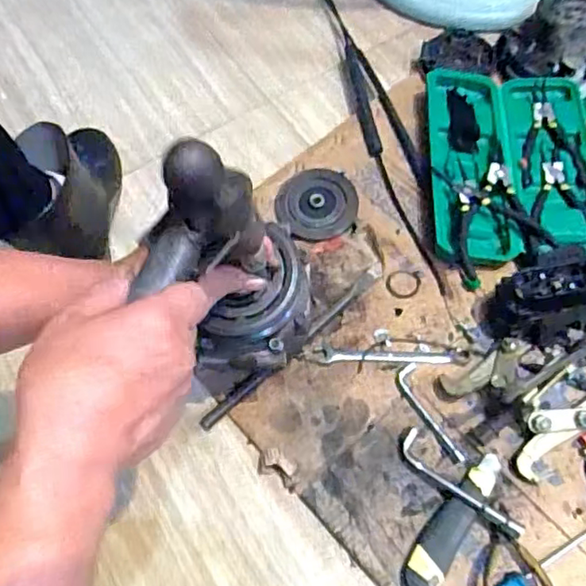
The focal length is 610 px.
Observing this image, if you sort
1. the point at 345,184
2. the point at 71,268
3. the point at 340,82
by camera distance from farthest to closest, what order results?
the point at 340,82 → the point at 345,184 → the point at 71,268

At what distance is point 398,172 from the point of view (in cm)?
82.8

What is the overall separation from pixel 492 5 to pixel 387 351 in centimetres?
64.1

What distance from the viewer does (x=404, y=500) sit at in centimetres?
61.7

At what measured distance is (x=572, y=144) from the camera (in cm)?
83.1

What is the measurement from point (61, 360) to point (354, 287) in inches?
19.76

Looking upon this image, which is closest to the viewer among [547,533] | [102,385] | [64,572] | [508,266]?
[64,572]

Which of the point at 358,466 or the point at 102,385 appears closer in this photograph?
the point at 102,385

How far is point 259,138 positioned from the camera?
0.896 metres

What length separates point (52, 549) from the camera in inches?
9.73

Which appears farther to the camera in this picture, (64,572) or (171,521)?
(171,521)

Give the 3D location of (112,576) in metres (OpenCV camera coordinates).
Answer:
(-0.181, 0.285, 0.599)

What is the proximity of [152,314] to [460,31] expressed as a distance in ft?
2.822

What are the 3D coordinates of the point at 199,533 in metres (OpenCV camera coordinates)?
(-0.096, 0.249, 0.619)

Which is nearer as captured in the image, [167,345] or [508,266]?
[167,345]

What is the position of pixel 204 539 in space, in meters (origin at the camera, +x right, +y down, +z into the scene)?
(-0.091, 0.254, 0.617)

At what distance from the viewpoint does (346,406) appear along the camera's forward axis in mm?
669

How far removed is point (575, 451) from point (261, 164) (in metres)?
0.543

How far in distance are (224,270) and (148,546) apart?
1.048ft

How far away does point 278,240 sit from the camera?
21.32 inches

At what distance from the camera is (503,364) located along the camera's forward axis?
67.1 centimetres

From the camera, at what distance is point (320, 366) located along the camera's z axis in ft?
2.286

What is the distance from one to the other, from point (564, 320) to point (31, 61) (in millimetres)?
852
